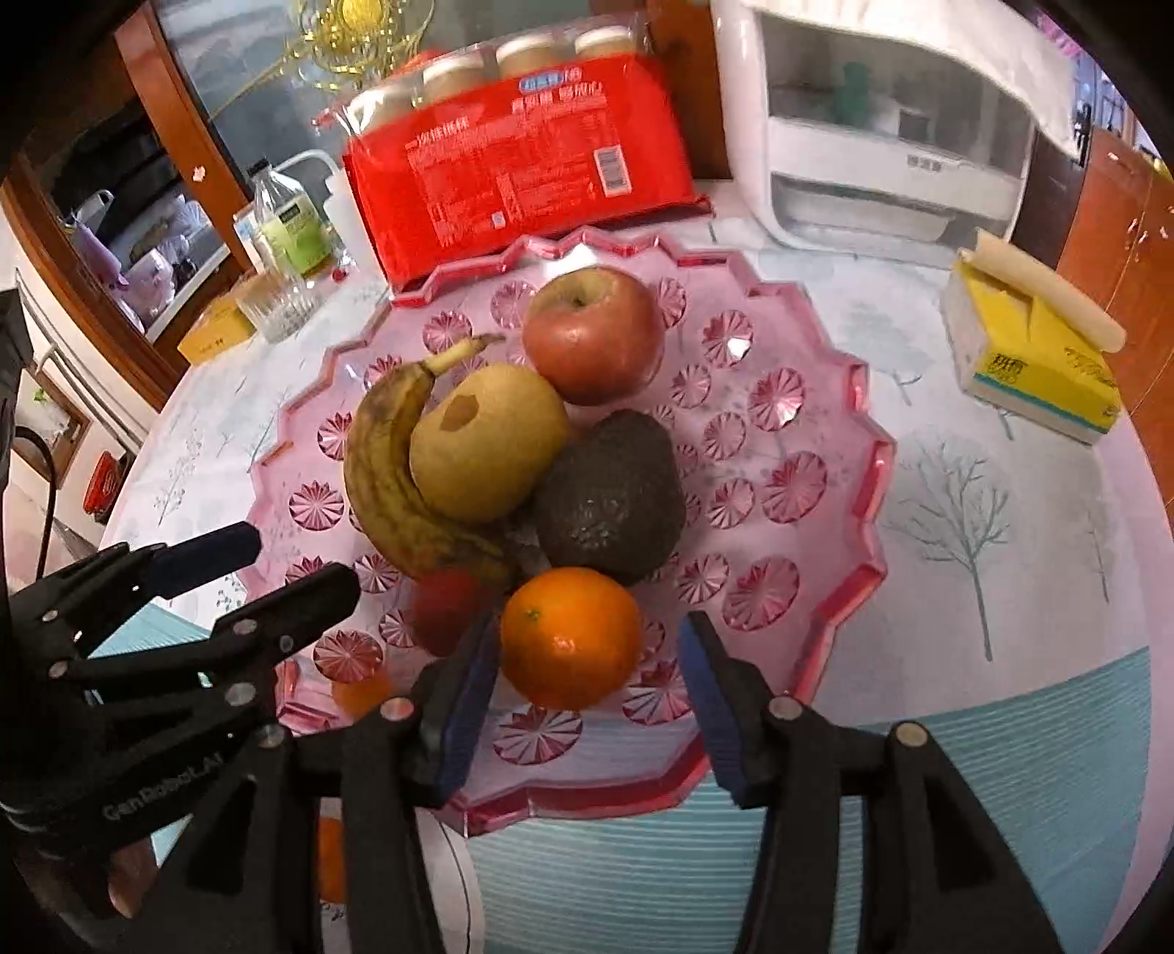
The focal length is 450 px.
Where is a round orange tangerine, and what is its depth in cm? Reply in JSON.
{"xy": [571, 637], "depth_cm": 11.9}
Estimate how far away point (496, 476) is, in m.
0.169
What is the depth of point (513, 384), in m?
0.174
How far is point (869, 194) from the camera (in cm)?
22.2
